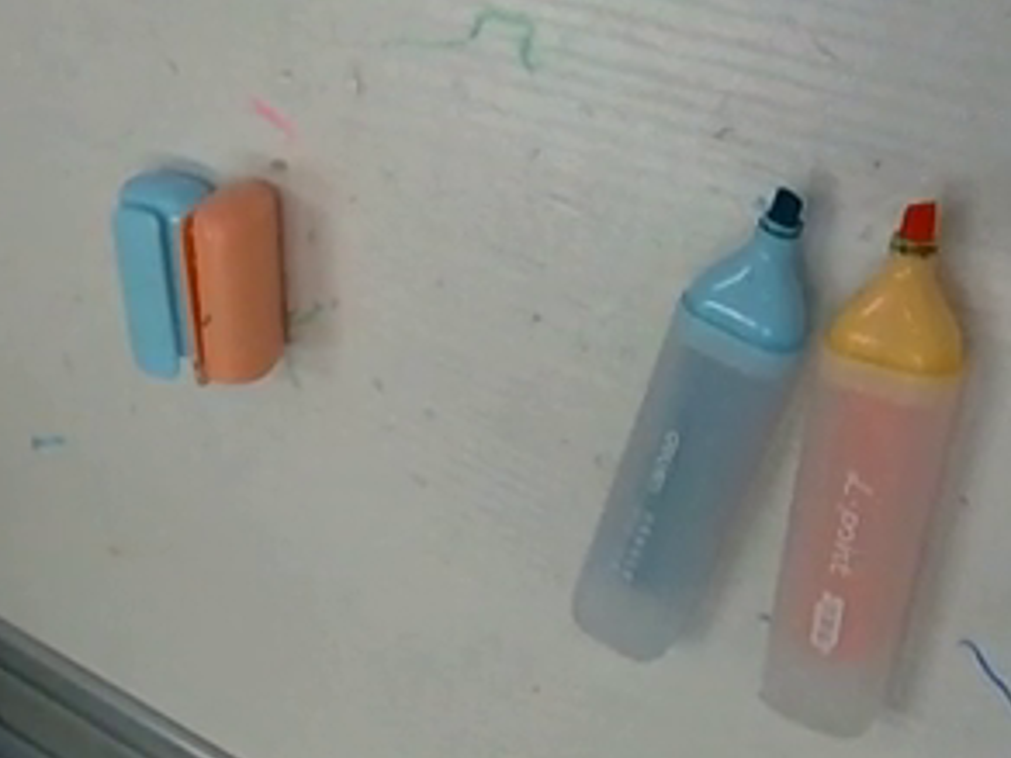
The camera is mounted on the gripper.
> gripper aperture needed for the orange marker at (x=895, y=358)? (in mm)
22 millimetres.
